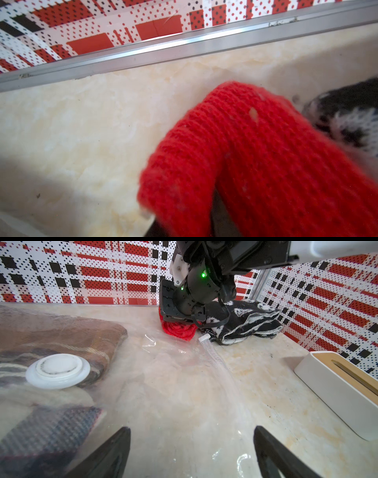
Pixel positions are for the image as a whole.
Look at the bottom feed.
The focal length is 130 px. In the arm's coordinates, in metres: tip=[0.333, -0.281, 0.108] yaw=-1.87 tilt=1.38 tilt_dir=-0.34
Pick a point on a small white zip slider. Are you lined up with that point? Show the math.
Small white zip slider: pixel (204, 336)
Where the gripper would land if it went straight down: (172, 473)
Offset right in the image ≈ 0.056 m
Offset up in the image ≈ 0.264 m
Image right, in the arm's axes = (cos(yaw), sin(yaw)) = (cos(-1.87), sin(-1.87)) = (-0.295, -0.956)
Image up, in the arm's axes = (-sin(yaw), cos(yaw)) = (0.956, -0.295)
Move = offset right × image right + offset up × image up = 0.056 × (-0.295, -0.956) + 0.264 × (0.956, -0.295) = (0.236, -0.131) m
Target = tip + move = (0.333, -0.281) + (0.236, -0.131) = (0.569, -0.412) m
Distance to move = √(0.236² + (-0.131)²) = 0.270 m
Lined up (within 0.02 m)? 0.270 ≥ 0.02, so no
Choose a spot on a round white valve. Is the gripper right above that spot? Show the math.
Round white valve: pixel (57, 370)
Where the gripper would land if it went straight down: (172, 473)
Offset right in the image ≈ -0.142 m
Offset up in the image ≈ 0.063 m
Image right, in the arm's axes = (cos(yaw), sin(yaw)) = (cos(-1.87), sin(-1.87)) = (-0.295, -0.956)
Image up, in the arm's axes = (-sin(yaw), cos(yaw)) = (0.956, -0.295)
Move = offset right × image right + offset up × image up = -0.142 × (-0.295, -0.956) + 0.063 × (0.956, -0.295) = (0.102, 0.117) m
Target = tip + move = (0.333, -0.281) + (0.102, 0.117) = (0.435, -0.164) m
Distance to move = √(0.102² + 0.117²) = 0.155 m
Lined up (within 0.02 m)? 0.155 ≥ 0.02, so no
